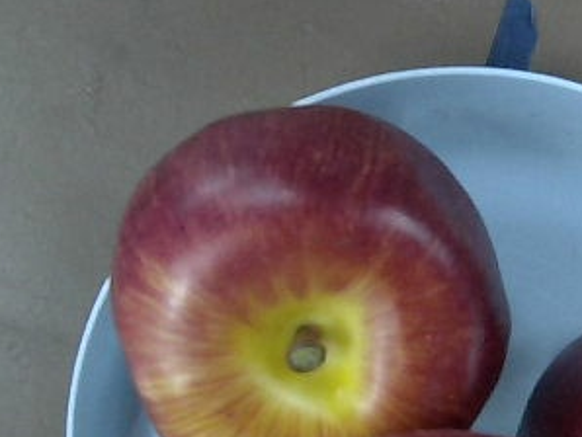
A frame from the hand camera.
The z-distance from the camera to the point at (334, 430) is 15.9 centimetres.
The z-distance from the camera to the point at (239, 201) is 15.9 centimetres.
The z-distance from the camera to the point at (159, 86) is 22.5 centimetres.
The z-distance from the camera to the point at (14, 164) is 23.2 centimetres.
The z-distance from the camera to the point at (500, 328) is 16.3 centimetres.
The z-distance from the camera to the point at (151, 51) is 22.4 centimetres.
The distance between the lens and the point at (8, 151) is 23.2 centimetres.
